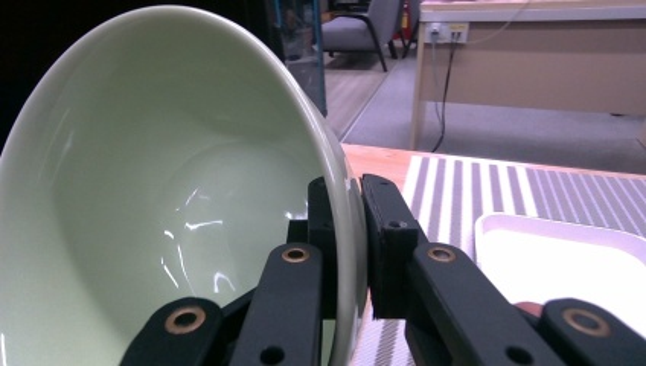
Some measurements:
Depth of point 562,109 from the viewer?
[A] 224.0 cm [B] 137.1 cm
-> [B] 137.1 cm
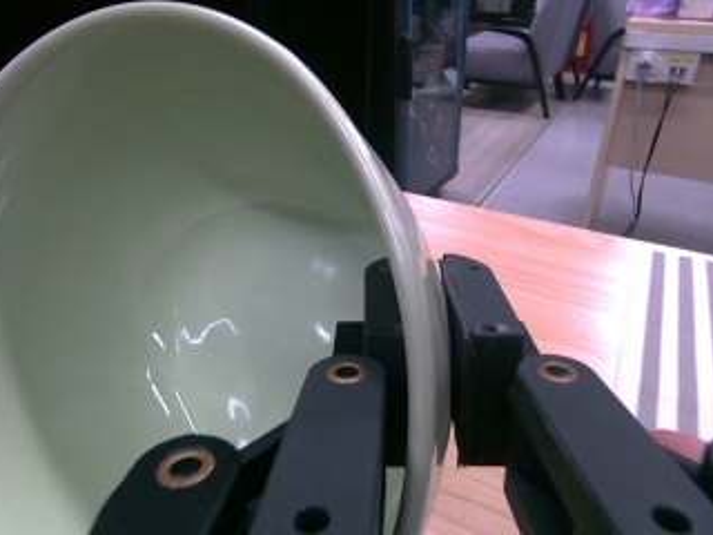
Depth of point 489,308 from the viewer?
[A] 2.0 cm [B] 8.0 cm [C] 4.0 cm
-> [B] 8.0 cm
